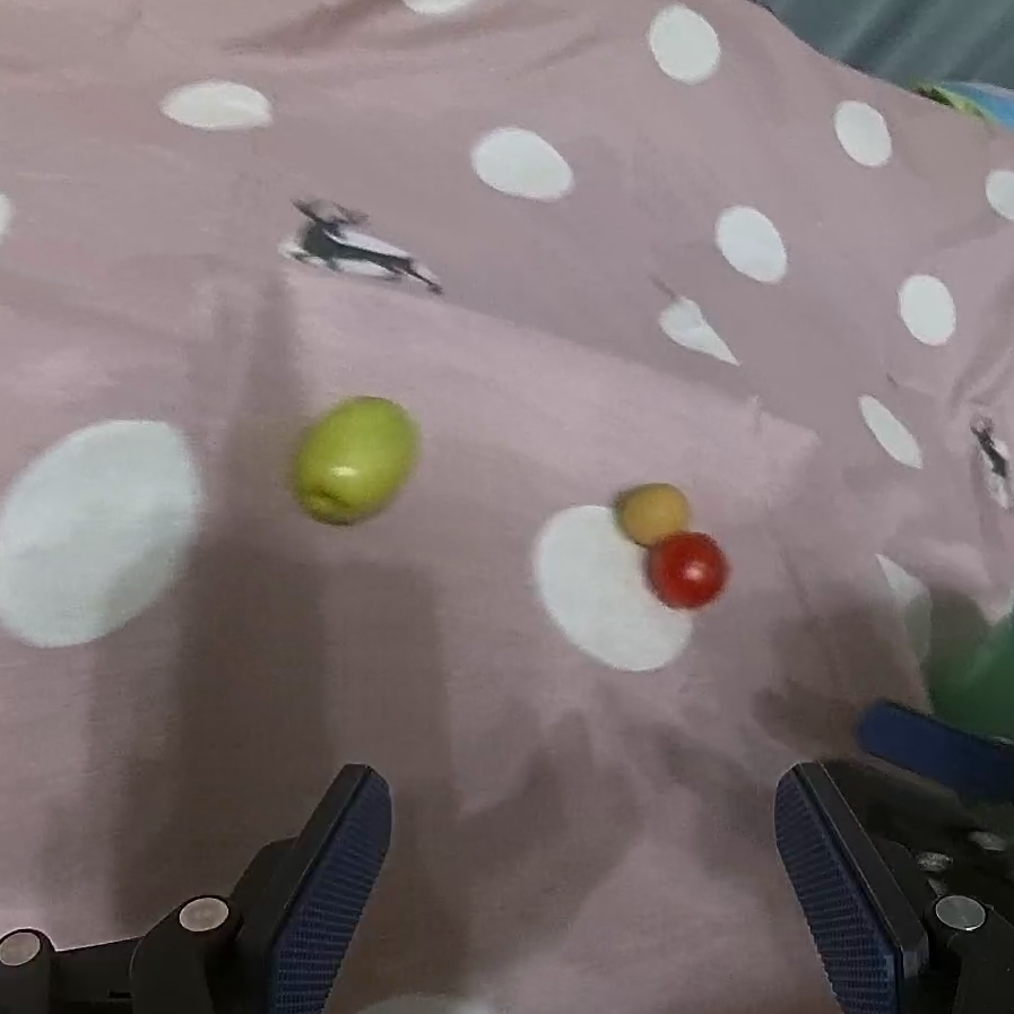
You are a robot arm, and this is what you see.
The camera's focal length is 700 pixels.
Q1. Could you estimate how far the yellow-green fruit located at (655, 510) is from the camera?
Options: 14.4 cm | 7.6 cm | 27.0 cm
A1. 27.0 cm

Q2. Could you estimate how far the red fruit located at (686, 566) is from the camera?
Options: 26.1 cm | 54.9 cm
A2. 26.1 cm

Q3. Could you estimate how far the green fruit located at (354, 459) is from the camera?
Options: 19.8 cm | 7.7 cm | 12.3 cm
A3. 19.8 cm

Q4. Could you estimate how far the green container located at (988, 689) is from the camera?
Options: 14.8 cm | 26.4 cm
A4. 26.4 cm

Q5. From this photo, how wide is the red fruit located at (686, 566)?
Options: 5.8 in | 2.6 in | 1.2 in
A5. 1.2 in

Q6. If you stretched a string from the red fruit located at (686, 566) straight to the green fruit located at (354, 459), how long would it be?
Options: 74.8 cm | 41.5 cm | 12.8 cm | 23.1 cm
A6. 12.8 cm

